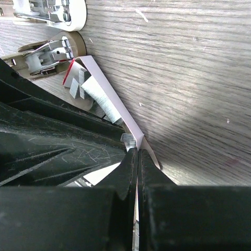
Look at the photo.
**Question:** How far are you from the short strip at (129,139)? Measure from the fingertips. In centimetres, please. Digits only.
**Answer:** 1.3

